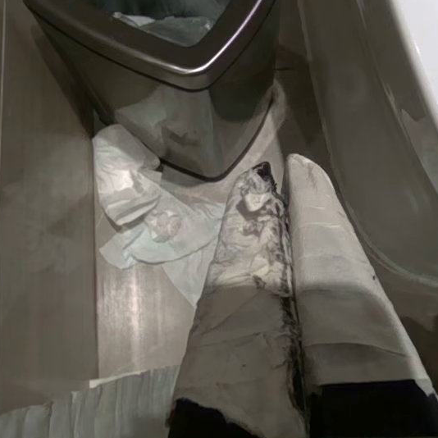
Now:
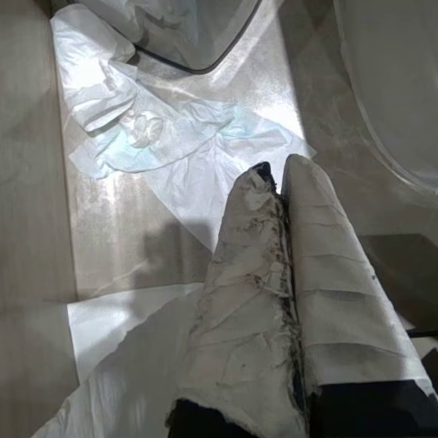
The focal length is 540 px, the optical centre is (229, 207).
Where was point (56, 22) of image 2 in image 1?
[97, 140]
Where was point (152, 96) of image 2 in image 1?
[173, 197]
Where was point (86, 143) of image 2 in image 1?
[115, 238]
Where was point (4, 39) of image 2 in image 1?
[58, 147]
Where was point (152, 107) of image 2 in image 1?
[173, 206]
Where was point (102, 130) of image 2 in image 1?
[130, 227]
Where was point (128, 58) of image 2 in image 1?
[154, 168]
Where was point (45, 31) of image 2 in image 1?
[87, 148]
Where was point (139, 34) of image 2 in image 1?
[163, 150]
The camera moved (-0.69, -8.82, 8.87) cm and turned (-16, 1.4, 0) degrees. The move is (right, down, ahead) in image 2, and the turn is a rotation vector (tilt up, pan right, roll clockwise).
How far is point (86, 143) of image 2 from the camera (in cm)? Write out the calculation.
Same point in image 1: (115, 238)
Lens distortion: small
Without the rotation = (115, 238) rotated by (16, -1.4, 0) degrees = (98, 85)
Parallax in y = 85 − 143 = -58 px
Pixels from centre = 85 − 207 = -122 px
Depth = (focal length × move down − pixels from centre × move ahead) ÷ parallax = (540 × (-8.82) − (-122) × 8.87) ÷ (-58) = (-4762.8 − (-1082.14)) ÷ (-58) = -3680.66 ÷ (-58) = 63.5 cm
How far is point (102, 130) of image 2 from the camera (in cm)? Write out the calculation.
Same point in image 1: (130, 227)
Lens distortion: small
Without the rotation = (130, 227) rotated by (16, -1.4, 0) degrees = (113, 73)
Parallax in y = 73 − 130 = -57 px
Pixels from centre = 73 − 207 = -134 px
Depth = (focal length × move down − pixels from centre × move ahead) ÷ parallax = (540 × (-8.82) − (-134) × 8.87) ÷ (-57) = (-4762.8 − (-1188.58)) ÷ (-57) = -3574.22 ÷ (-57) = 62.7 cm
